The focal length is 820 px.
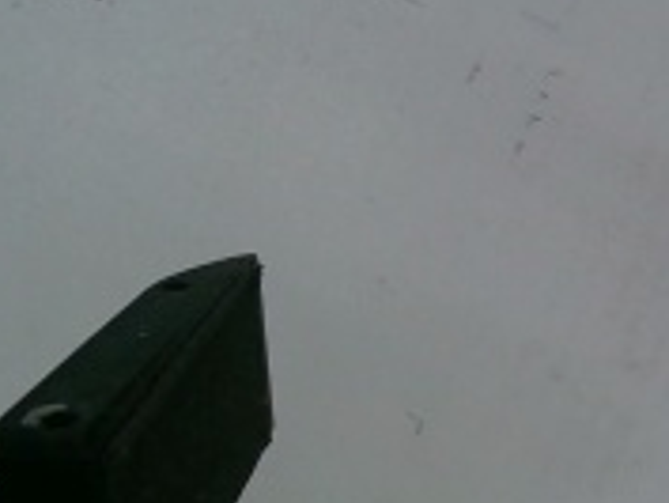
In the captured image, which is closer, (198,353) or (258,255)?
(198,353)

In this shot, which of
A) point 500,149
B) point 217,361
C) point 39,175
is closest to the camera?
point 217,361

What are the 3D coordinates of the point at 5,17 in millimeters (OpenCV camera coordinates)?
(-124, -91, 352)

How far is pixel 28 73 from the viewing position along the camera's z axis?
34.9cm

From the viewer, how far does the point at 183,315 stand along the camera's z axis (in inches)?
3.47

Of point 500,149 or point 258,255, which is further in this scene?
point 258,255

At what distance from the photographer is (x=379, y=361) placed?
1.000ft

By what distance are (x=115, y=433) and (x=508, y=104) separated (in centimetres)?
24.5

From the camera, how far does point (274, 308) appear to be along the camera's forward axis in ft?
1.041

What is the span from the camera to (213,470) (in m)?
0.089

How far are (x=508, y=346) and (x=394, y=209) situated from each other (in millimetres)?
65

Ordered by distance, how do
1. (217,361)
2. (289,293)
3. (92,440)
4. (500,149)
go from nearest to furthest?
(92,440)
(217,361)
(500,149)
(289,293)

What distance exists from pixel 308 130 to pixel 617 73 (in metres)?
0.116

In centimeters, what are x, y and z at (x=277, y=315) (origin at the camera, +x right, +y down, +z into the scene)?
(-1.9, 2.4, 31.7)

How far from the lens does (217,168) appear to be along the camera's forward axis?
0.325m

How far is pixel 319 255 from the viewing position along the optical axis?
12.29 inches

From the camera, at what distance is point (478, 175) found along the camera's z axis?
0.968 ft

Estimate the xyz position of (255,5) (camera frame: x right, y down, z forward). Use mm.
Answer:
(-28, -92, 322)

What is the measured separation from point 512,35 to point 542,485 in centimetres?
16.3

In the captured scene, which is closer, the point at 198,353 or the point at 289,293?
the point at 198,353

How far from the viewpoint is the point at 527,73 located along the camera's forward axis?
29.0cm

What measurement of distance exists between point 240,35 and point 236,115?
30 millimetres

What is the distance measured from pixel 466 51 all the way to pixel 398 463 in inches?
6.01
